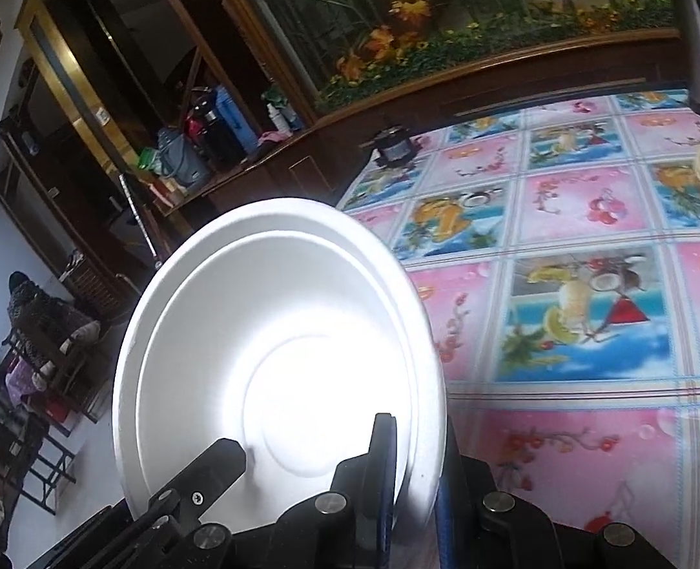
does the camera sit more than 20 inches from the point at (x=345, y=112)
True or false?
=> True
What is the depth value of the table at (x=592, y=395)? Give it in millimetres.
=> The depth is 204 millimetres.
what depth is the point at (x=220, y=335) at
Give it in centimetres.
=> It's about 18.2 centimetres away.
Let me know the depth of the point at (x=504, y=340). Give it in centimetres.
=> Looks like 27.5 centimetres.
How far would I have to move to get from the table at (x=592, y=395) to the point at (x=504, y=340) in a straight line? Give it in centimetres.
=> 8.3 centimetres
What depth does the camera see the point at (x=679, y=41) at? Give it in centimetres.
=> It's about 73.0 centimetres away.
